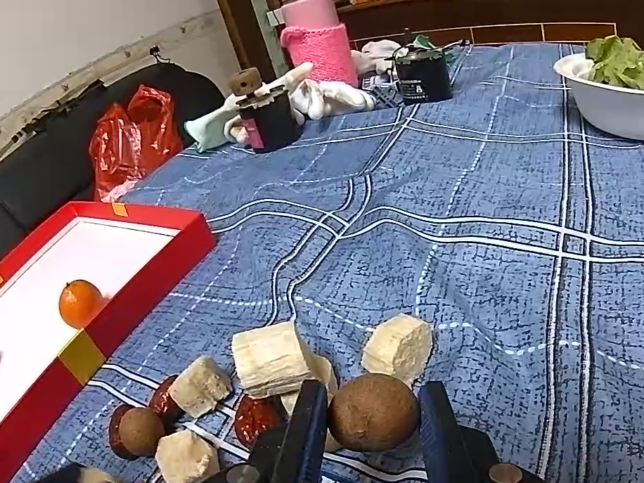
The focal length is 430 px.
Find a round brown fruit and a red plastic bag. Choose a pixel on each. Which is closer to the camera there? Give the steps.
Round brown fruit: pixel (371, 410), depth ~ 11.4 cm
Red plastic bag: pixel (130, 140), depth ~ 85.3 cm
Comparison: 11.4 < 85.3
Answer: round brown fruit
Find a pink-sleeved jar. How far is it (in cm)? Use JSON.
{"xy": [312, 36], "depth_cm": 46.9}
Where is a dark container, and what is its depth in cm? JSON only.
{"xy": [267, 117], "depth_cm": 41.9}
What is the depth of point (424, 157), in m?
0.33
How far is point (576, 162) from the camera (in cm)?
28.2
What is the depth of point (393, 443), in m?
0.12
